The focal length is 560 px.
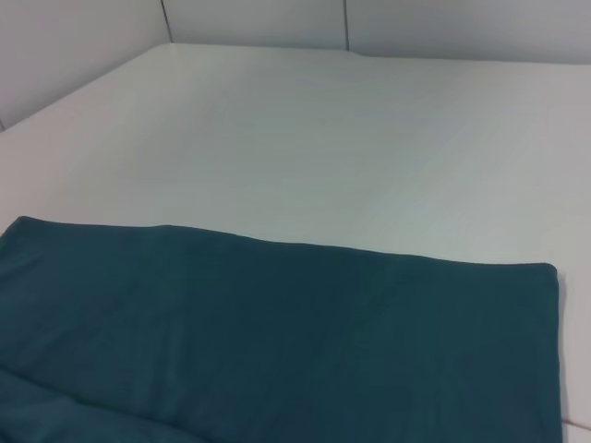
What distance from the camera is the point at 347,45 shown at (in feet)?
2.899

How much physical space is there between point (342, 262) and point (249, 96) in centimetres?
40.3

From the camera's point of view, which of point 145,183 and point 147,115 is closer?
point 145,183

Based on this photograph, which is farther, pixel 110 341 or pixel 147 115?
pixel 147 115

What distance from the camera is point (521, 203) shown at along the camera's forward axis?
514 mm

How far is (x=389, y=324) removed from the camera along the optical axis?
1.350ft

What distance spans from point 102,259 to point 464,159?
0.376m

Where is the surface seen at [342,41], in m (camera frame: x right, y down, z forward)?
(0.064, -0.285, 0.884)

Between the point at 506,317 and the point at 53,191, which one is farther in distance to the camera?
the point at 53,191

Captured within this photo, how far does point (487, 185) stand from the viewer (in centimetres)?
54.4

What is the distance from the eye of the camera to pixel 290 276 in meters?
0.471

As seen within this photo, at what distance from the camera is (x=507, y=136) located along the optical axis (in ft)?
2.026

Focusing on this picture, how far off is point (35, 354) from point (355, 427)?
25.7cm

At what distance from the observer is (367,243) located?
49.5 cm

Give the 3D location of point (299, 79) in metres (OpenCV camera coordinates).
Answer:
(-0.003, -0.212, 0.827)

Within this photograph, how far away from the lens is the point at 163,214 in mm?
578

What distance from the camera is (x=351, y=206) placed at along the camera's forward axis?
0.546 m

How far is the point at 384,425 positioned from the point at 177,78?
2.290ft

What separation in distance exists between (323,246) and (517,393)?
0.674ft

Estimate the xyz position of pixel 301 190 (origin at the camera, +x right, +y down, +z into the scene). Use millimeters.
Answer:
(0, -34, 582)

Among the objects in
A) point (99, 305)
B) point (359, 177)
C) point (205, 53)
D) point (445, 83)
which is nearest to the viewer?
point (99, 305)

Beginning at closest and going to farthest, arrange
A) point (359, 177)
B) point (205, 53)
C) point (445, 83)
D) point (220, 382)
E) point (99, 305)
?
point (220, 382)
point (99, 305)
point (359, 177)
point (445, 83)
point (205, 53)

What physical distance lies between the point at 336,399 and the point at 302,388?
0.025 meters
